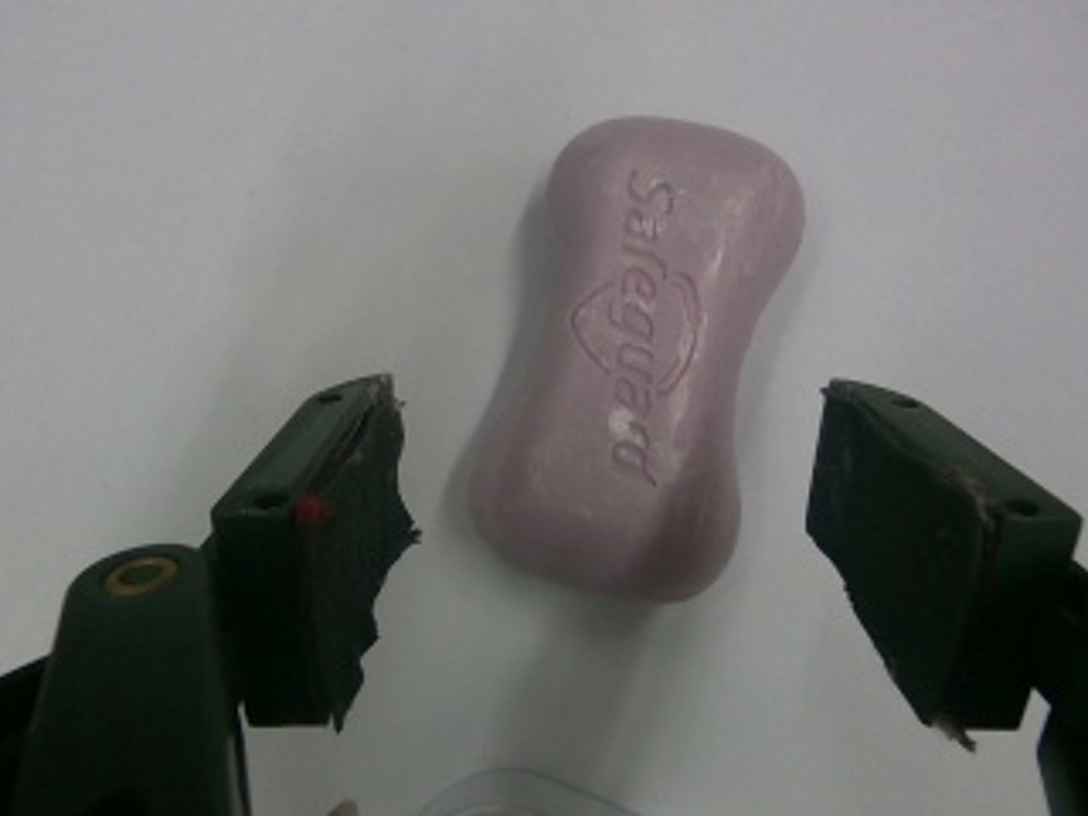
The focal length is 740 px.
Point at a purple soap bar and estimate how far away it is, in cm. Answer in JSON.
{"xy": [603, 481], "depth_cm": 12.8}
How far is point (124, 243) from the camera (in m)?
0.18
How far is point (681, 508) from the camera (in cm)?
12.8
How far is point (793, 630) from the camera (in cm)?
14.9
